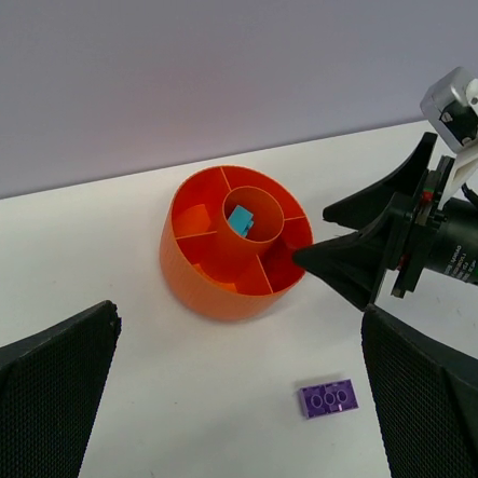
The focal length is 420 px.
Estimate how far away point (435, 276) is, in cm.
61.7
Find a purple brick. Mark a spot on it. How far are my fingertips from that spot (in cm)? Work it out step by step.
Where the fingertips would meet: at (237, 309), depth: about 14.9 cm
Purple brick: at (322, 399), depth: about 44.7 cm
Ahead = object depth - fingertip depth = 44.7 - 14.9 = 29.8 cm
Right of the fingertips: about 7.8 cm
Down from the fingertips: about 13.1 cm
Straight-line distance = sqrt(ahead^2 + right^2 + down^2) = sqrt(29.8^2 + 7.8^2 + 13.1^2) = 33.5 cm
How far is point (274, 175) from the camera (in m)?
0.592
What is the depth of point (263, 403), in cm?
44.1
